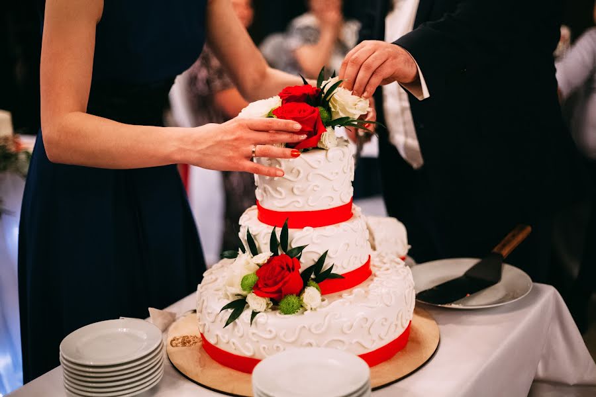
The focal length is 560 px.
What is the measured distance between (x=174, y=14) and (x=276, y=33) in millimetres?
3646

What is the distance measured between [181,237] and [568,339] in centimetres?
144

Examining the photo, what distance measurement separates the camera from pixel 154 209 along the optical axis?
2.08m

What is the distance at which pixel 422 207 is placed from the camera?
2.96 metres

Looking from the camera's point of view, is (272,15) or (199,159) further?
(272,15)

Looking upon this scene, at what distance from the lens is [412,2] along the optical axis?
278 centimetres

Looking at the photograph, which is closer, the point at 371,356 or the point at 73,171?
the point at 371,356

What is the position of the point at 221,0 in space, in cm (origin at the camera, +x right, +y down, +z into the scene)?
(-30, -77, 219)

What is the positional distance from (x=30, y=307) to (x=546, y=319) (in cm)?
175

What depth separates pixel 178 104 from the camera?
5500mm

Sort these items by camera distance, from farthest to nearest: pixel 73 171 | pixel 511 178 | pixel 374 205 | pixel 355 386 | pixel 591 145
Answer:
pixel 374 205
pixel 591 145
pixel 511 178
pixel 73 171
pixel 355 386

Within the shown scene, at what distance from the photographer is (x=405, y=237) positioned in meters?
2.04

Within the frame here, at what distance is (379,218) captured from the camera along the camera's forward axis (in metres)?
2.10

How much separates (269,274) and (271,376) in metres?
0.29

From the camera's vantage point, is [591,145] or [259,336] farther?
[591,145]

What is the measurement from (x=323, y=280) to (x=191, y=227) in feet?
3.03

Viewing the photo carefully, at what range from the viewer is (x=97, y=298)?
198cm

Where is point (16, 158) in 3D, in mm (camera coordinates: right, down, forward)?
(-1613, -229, 3201)

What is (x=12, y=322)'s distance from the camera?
10.0 ft

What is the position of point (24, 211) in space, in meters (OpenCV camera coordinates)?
(-1.02, 0.05, 2.08)

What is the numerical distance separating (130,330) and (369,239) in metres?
0.92

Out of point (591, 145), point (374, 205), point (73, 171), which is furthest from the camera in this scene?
point (374, 205)

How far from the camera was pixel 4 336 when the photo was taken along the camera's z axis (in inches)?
118
